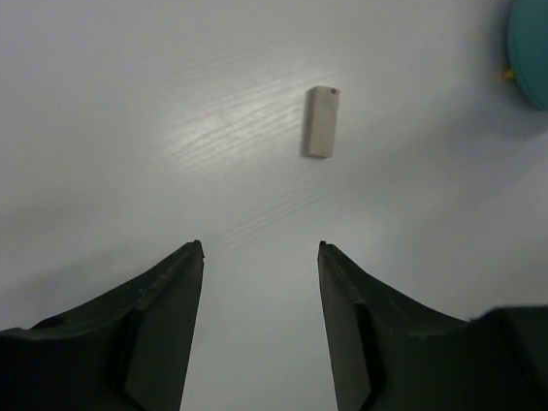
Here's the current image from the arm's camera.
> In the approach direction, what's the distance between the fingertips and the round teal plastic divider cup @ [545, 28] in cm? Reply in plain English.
That'd be 22.9 cm.
